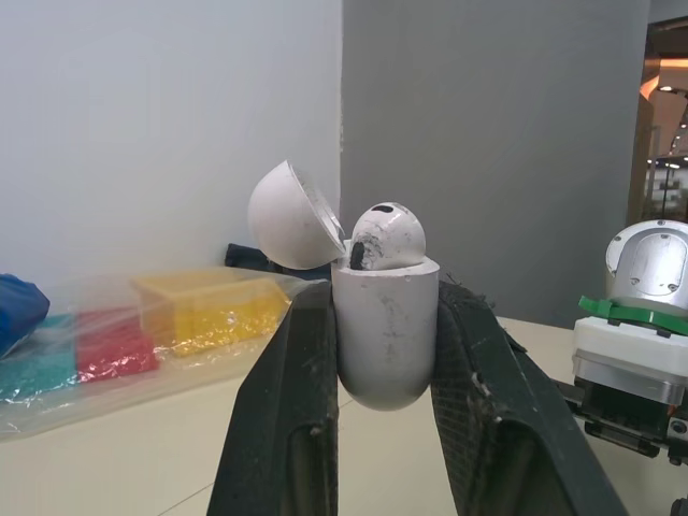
> Which of the spot at pixel (645,295) and the white earbud case @ (385,332) is at the greater distance from the camera? Answer in a sentence.
Of the spot at pixel (645,295) and the white earbud case @ (385,332), the one farther from the camera is the spot at pixel (645,295).
> Depth to the spot at pixel (419,110), please. In inches, please. Answer in a sentence.
Relative to the camera, the spot at pixel (419,110) sits at a depth of 32.4 inches.
> Could you estimate how far the spot at pixel (140,405) is from the camera, in inches? Answer in a sentence.
In camera coordinates, the spot at pixel (140,405) has a depth of 14.4 inches.
> Tell me how far it is between the spot at pixel (419,110) and the white earbud case @ (385,332). In inches, please. Answer in a sentence.
A string stretched from the spot at pixel (419,110) to the white earbud case @ (385,332) would measure 32.4 inches.
> What distance separates the spot at pixel (316,153) from the camera, in inches? Answer in a sentence.
The camera sees the spot at pixel (316,153) at a depth of 35.1 inches.
> The spot at pixel (152,401) or the spot at pixel (332,391), farther from camera? Answer in a sentence.
Of the pair the spot at pixel (152,401) and the spot at pixel (332,391), the one farther out is the spot at pixel (152,401).
> what is distance between the spot at pixel (332,391) and the spot at pixel (316,153)
In inches, please. Answer in a sentence.
The distance from the spot at pixel (332,391) to the spot at pixel (316,153) is 34.2 inches.
> Depth of the spot at pixel (672,421) from the viewer, in inches? Answer in a sentence.
In camera coordinates, the spot at pixel (672,421) has a depth of 8.6 inches.
